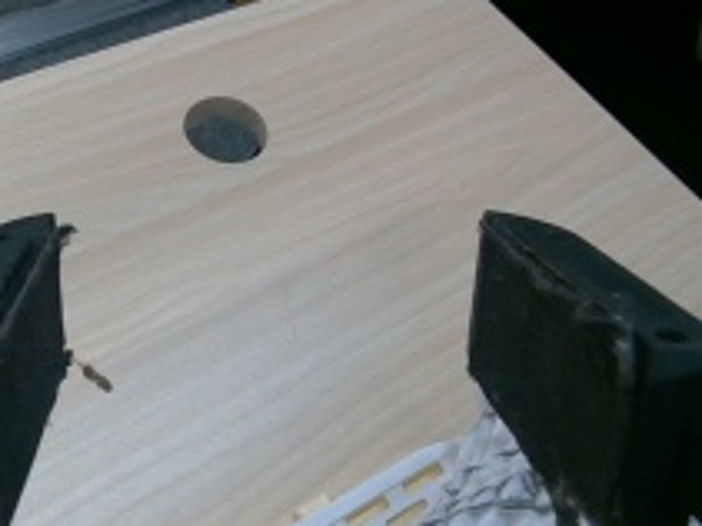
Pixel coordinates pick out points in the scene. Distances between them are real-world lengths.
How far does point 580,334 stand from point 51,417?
0.893 ft

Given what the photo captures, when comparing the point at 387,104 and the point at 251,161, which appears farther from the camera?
the point at 387,104

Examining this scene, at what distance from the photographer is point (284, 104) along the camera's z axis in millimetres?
432

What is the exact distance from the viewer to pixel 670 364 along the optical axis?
0.243 feet

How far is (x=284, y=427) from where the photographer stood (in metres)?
0.34

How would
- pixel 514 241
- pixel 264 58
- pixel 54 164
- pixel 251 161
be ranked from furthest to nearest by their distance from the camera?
pixel 264 58, pixel 251 161, pixel 54 164, pixel 514 241

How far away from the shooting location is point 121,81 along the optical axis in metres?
0.40

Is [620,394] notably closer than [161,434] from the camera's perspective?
Yes

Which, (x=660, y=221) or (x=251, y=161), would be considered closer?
(x=251, y=161)

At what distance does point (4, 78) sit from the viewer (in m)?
1.13

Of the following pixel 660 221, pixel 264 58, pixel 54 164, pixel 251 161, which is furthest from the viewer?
pixel 660 221

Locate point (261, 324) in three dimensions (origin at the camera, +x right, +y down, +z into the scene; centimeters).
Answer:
(-4.5, 3.0, 35.5)

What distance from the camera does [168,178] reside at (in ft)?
1.24

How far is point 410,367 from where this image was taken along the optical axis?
14.67 inches

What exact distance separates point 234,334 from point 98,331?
0.214ft

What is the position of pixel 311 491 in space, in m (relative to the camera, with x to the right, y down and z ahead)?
(-0.019, 0.099, 0.325)

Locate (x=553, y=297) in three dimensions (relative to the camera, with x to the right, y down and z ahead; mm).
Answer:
(22, 4, 86)

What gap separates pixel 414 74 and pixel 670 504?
427 mm

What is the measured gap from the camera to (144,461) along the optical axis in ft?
1.00

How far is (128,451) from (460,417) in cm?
16.0

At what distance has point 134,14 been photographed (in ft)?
4.14

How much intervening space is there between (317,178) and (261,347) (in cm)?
11.1

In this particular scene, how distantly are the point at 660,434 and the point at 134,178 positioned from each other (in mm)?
335
